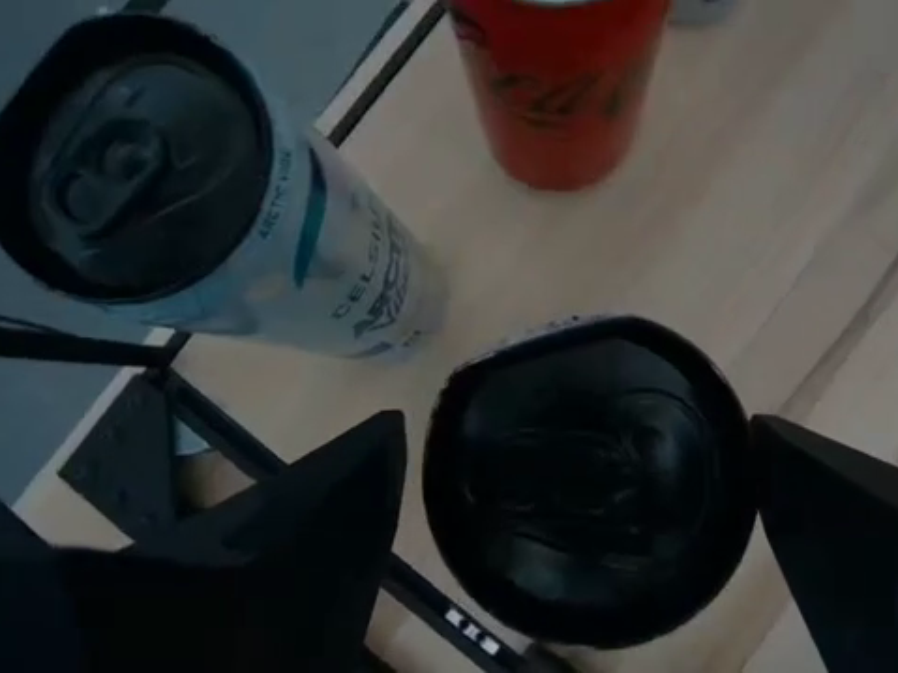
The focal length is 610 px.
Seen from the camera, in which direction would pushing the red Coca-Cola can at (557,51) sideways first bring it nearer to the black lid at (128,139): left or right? left
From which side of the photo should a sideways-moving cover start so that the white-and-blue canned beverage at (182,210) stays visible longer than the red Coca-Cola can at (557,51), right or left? right
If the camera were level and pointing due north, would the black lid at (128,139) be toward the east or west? west
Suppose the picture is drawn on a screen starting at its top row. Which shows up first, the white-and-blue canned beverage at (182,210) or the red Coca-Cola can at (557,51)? the red Coca-Cola can
